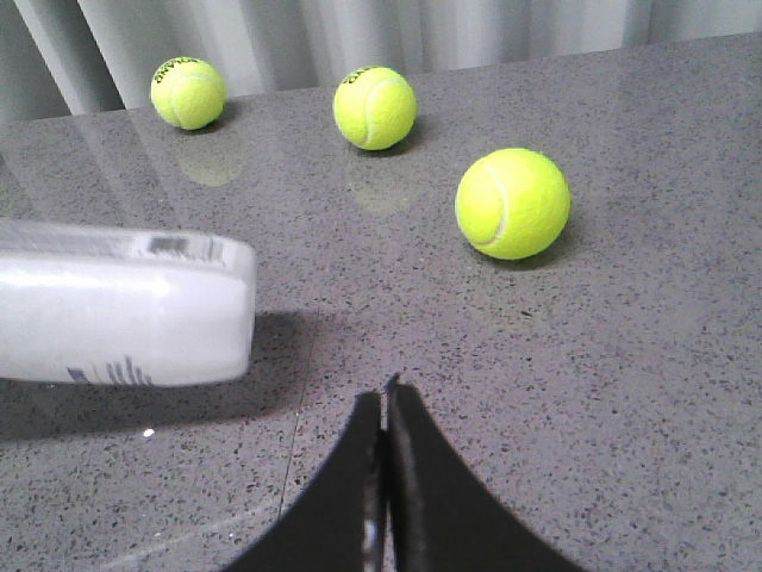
Operator: Looking at the ball at pixel (514,197), how wide is it?
1: 0.045 meters
2: 0.067 meters
3: 0.030 meters
4: 0.020 meters
Robot: 2
